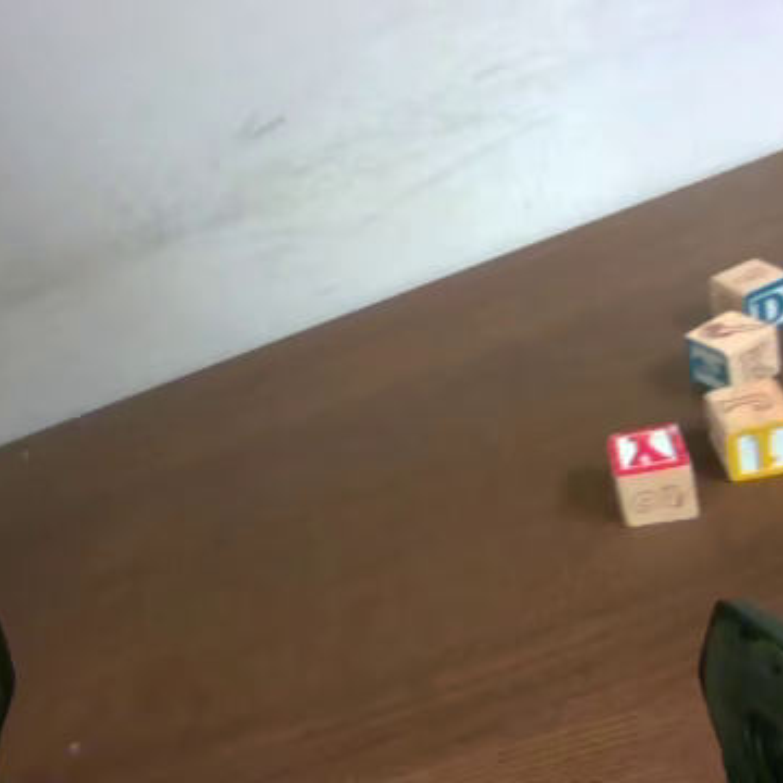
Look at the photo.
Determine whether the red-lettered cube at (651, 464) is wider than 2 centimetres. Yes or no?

yes

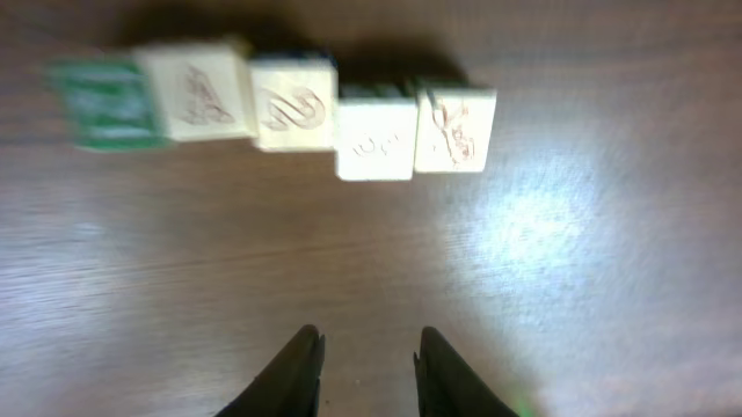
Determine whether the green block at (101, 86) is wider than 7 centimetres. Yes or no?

no

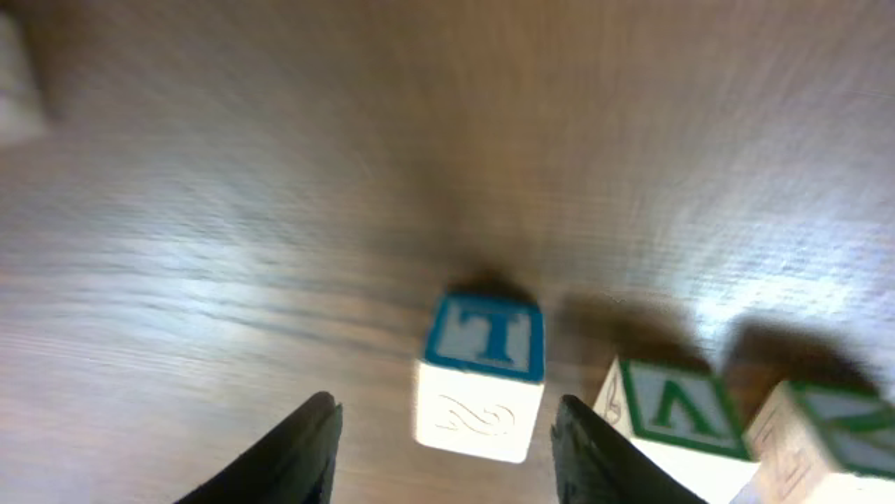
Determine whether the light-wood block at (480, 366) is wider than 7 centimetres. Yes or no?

no

